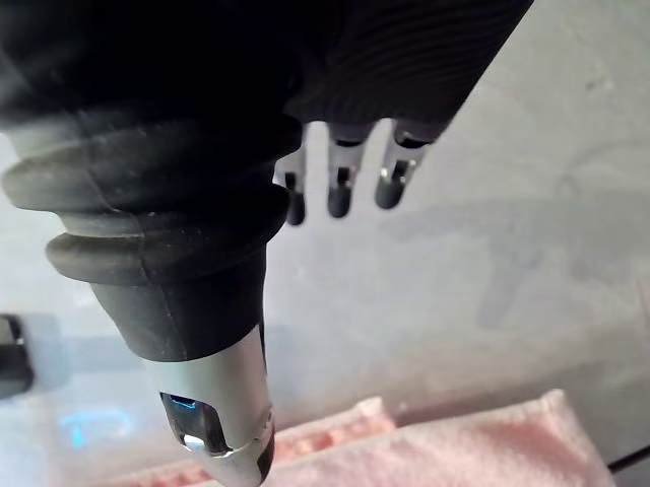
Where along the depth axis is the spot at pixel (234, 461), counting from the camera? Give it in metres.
Somewhere near 0.099 metres.
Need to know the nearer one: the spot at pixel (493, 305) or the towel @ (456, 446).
Going with the towel @ (456, 446).
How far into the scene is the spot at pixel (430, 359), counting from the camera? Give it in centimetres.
It's roughly 30.0 centimetres from the lens.
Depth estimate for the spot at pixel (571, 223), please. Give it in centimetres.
Its depth is about 31.9 centimetres.
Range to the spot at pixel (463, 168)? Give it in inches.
It's about 12.2 inches away.
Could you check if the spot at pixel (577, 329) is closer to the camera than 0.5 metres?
yes
